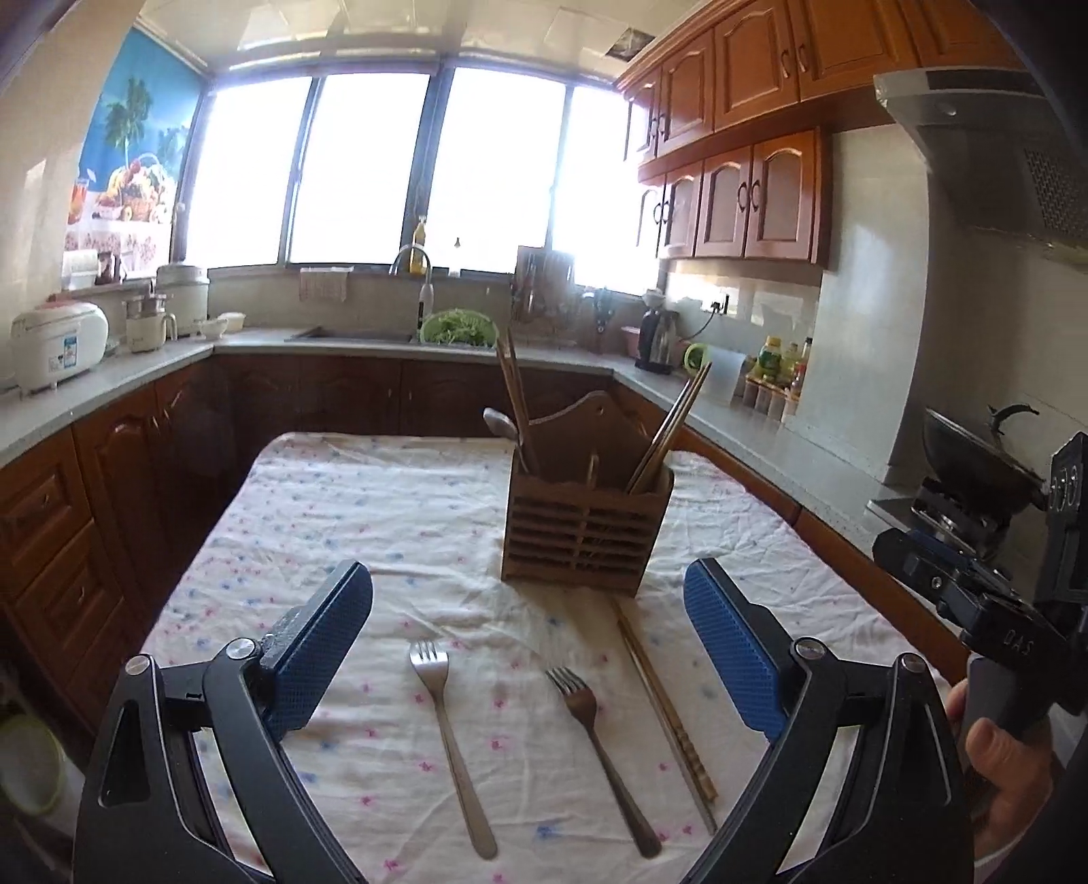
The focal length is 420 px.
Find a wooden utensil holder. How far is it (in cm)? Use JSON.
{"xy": [568, 532], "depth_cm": 38.1}
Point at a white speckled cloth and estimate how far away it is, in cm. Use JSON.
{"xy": [409, 508], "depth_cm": 50.3}
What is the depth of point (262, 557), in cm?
35.9
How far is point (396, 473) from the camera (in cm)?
58.3
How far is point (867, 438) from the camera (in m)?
0.724
